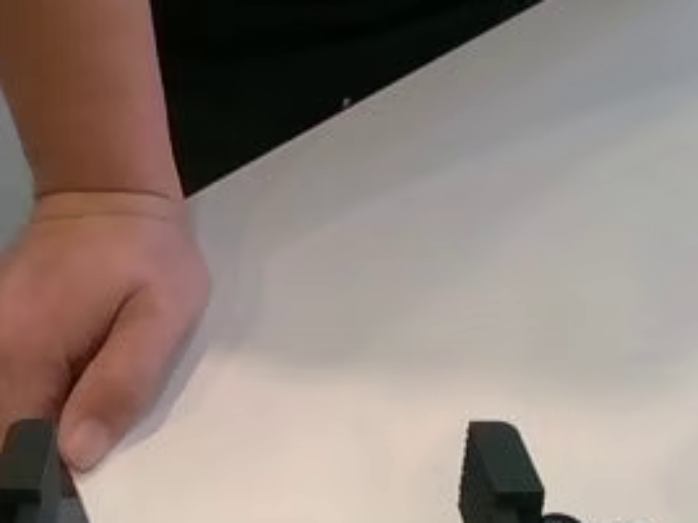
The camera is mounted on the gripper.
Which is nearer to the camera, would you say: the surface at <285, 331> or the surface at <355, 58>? The surface at <285, 331>.
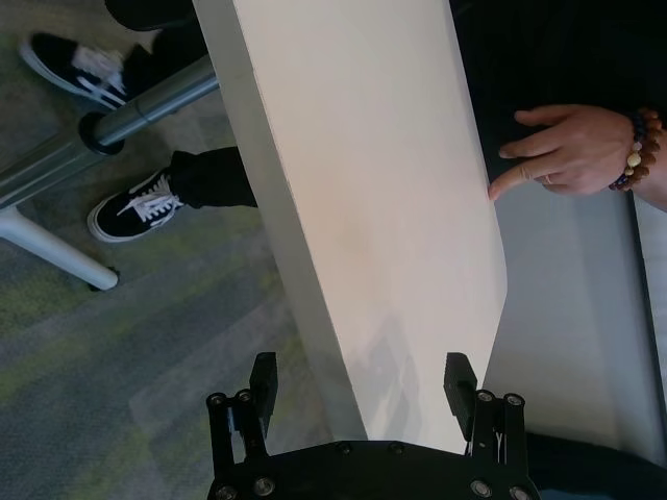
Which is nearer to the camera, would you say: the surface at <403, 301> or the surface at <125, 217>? The surface at <403, 301>.
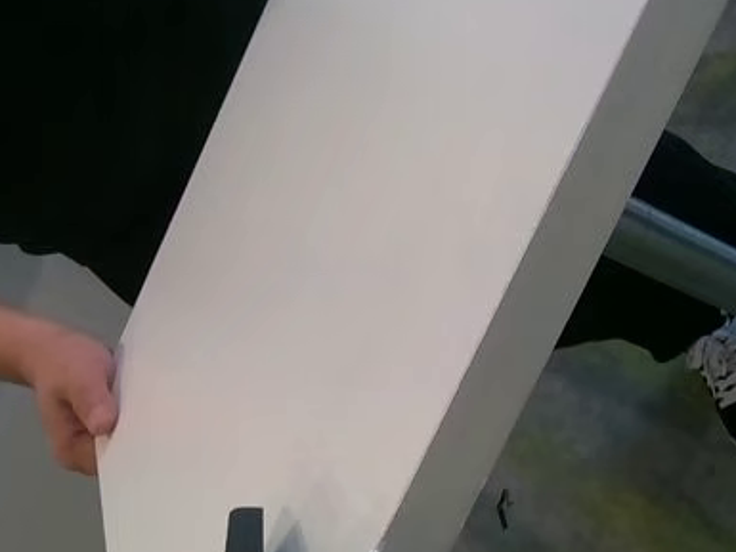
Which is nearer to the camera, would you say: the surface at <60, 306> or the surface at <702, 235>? The surface at <702, 235>.
